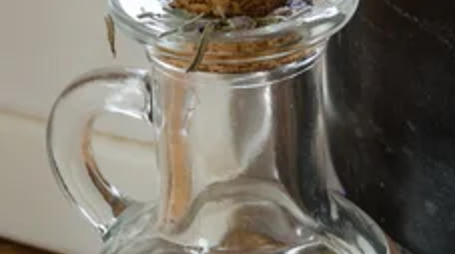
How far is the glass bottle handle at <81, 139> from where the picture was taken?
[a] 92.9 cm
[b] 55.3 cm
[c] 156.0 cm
b
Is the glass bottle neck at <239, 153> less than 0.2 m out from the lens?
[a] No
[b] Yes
a
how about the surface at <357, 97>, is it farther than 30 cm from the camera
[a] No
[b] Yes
b
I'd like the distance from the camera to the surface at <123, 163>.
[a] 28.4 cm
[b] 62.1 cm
b
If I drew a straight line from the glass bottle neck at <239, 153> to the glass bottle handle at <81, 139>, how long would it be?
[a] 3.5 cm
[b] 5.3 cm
a
